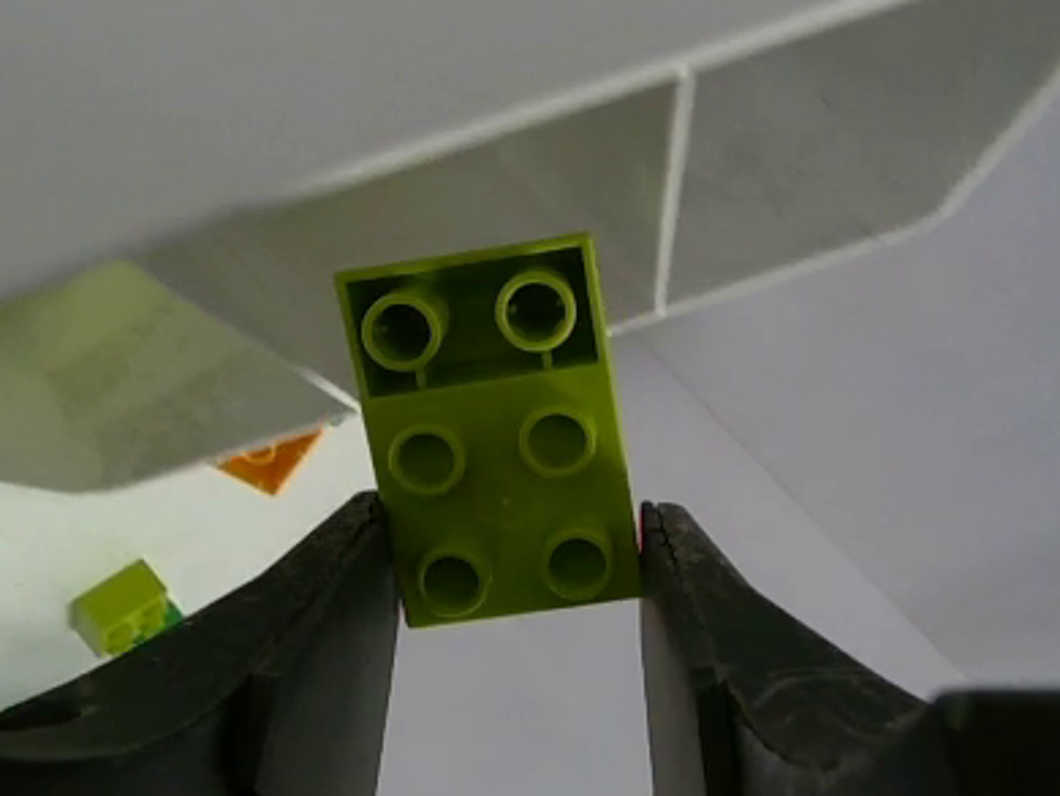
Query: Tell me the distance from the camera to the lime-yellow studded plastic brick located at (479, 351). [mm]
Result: 138 millimetres
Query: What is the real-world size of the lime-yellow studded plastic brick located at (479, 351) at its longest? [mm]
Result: 47 millimetres
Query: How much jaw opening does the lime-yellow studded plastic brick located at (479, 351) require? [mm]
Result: 32 millimetres
